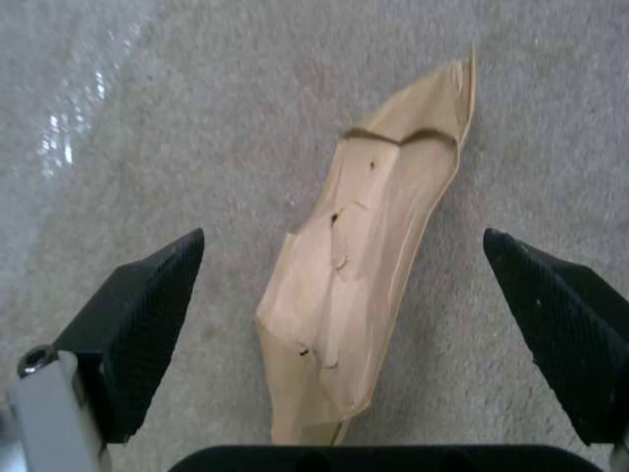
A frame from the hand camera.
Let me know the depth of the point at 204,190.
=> I'd estimate 22.5 centimetres.
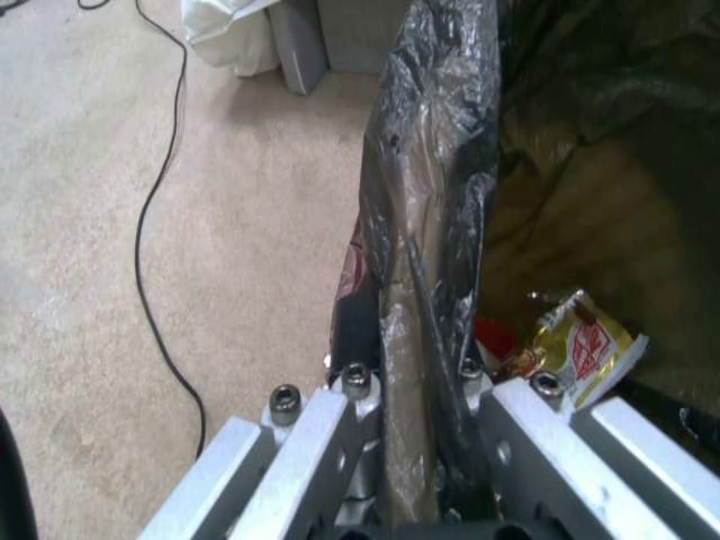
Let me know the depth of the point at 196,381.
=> I'd estimate 53.3 centimetres.
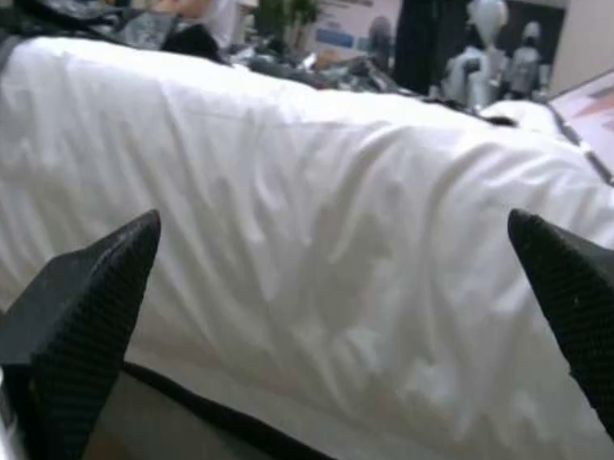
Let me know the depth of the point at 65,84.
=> I'd estimate 46.9 centimetres.
